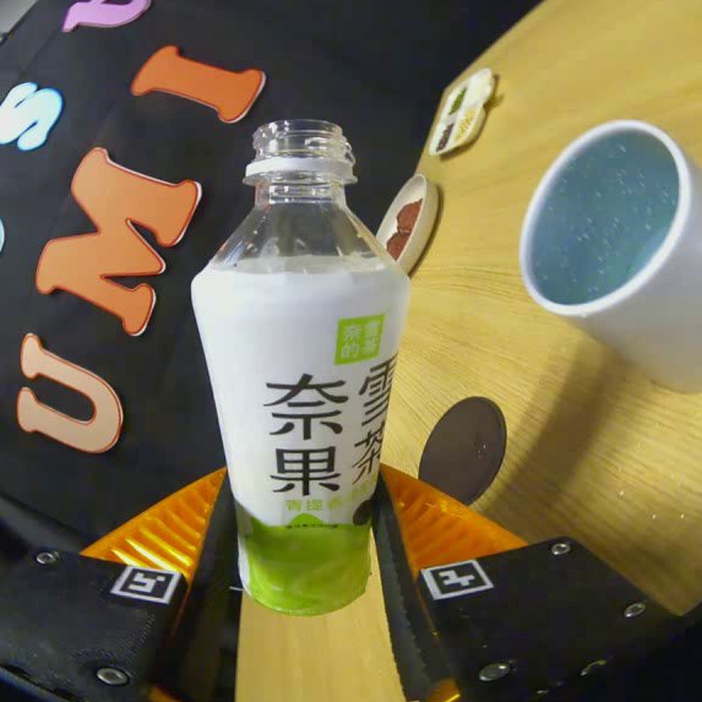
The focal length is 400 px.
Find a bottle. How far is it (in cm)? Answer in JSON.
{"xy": [300, 289], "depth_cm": 8.3}
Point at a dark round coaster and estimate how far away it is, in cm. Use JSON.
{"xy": [464, 449], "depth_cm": 19.2}
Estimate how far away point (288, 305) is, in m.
0.08
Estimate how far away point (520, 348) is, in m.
0.19
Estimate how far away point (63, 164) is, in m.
0.72
